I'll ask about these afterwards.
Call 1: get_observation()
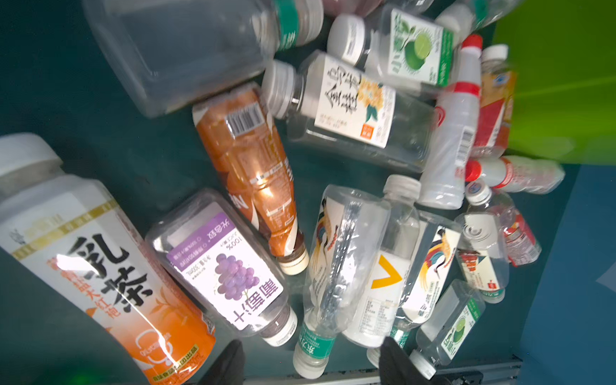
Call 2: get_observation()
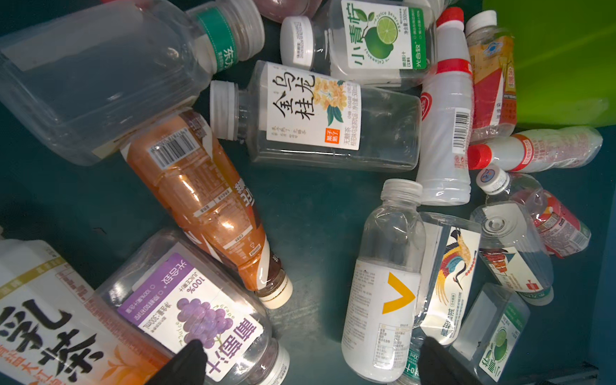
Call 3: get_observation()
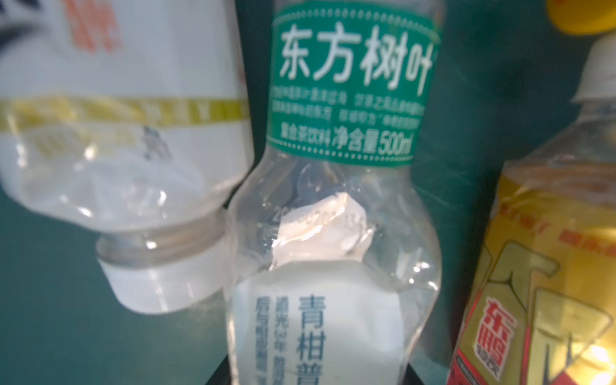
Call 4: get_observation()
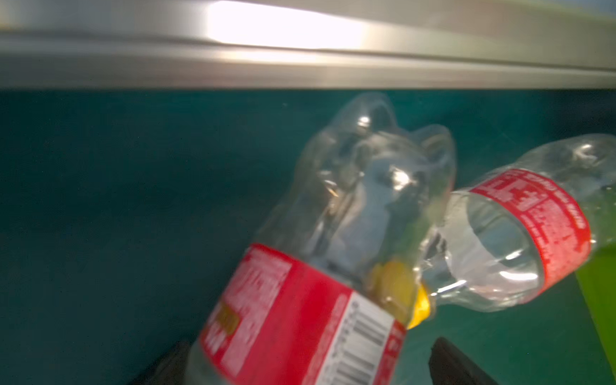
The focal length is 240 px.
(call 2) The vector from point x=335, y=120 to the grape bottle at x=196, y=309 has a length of 17 cm.
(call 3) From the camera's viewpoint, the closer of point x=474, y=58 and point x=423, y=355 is point x=474, y=58.
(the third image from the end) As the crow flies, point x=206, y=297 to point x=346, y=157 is 15 cm.
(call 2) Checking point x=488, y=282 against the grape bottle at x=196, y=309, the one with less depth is the grape bottle at x=196, y=309.
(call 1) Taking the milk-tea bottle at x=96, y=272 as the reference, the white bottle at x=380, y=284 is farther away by 11 cm.
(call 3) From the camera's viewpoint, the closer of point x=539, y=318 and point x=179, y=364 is point x=539, y=318.
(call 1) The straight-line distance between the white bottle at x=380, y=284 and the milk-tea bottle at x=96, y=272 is 24 cm.
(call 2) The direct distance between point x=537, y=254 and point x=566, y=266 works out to 26 cm.
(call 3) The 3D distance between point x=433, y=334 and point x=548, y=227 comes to 10 cm.
